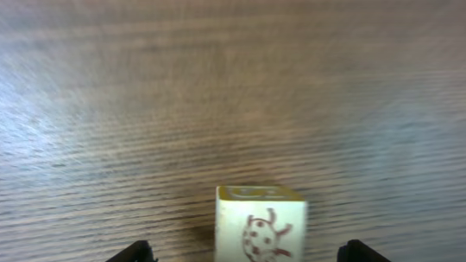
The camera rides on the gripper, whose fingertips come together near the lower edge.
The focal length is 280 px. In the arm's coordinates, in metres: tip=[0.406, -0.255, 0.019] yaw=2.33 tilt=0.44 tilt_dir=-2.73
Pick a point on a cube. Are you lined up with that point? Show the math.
Cube: pixel (261, 211)
Spot straight below the gripper: (247, 255)
Error right in the image: about 0.004 m
Error up in the image: about 0.016 m
Image right, in the arm's axes = (cos(yaw), sin(yaw)) = (cos(2.33), sin(2.33)) = (-0.688, 0.725)
Image up, in the arm's axes = (-sin(yaw), cos(yaw)) = (-0.725, -0.688)
Move = error right * image right + error up * image up = 0.004 * (-0.688, 0.725) + 0.016 * (-0.725, -0.688) = (-0.014, -0.008) m
Goal = tip + move = (0.406, -0.255) + (-0.014, -0.008) = (0.392, -0.263) m
Length of the move = sqrt((-0.014)^2 + (-0.008)^2) = 0.016 m
Lined up (within 0.02 m)? 0.016 < 0.02, so yes
